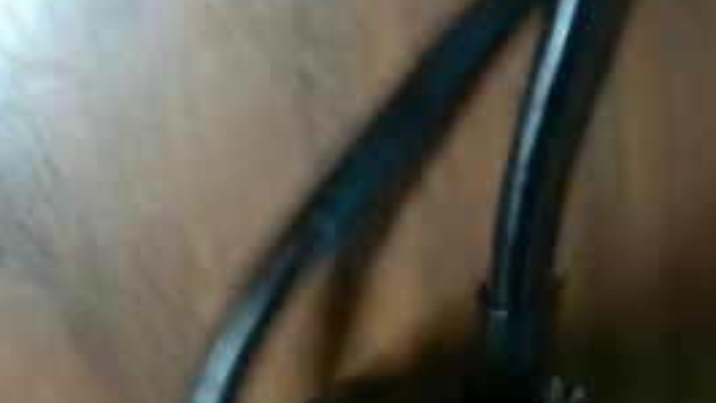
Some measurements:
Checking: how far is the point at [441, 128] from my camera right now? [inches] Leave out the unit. 3.5
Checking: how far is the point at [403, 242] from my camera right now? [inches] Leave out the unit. 3.6
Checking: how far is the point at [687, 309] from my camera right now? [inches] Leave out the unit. 3.7
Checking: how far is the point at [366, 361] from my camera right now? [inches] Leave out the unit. 3.8
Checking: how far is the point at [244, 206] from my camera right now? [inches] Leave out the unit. 3.6
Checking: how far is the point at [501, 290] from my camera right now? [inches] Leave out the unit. 3.6
